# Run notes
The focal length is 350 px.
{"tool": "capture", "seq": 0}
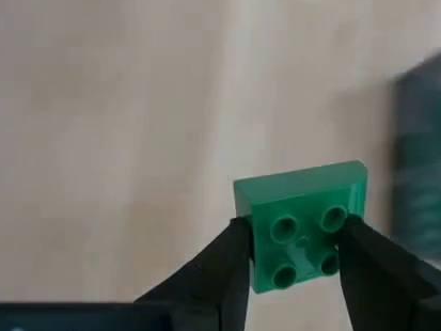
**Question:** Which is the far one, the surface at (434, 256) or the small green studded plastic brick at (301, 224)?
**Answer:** The surface at (434, 256)

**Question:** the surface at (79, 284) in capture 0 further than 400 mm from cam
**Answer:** No

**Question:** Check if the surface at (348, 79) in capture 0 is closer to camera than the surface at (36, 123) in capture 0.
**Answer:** No

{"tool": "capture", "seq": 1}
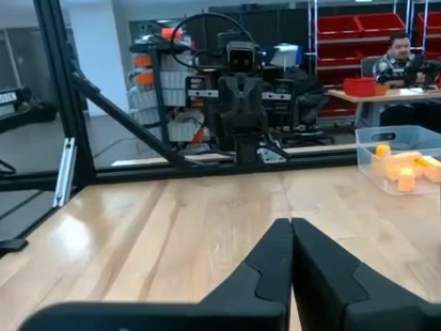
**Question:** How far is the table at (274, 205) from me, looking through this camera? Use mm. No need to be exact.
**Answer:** 575 mm

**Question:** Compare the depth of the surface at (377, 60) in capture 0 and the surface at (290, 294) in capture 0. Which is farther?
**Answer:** The surface at (377, 60) in capture 0

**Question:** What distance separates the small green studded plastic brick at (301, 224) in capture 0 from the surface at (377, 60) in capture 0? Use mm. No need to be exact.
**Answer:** 272 mm

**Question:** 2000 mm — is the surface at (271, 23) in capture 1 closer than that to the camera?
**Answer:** No

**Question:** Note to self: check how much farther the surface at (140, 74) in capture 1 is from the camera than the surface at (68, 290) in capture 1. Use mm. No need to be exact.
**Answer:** 2646 mm

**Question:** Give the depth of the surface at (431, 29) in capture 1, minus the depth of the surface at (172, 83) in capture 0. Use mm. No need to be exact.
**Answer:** 3511 mm

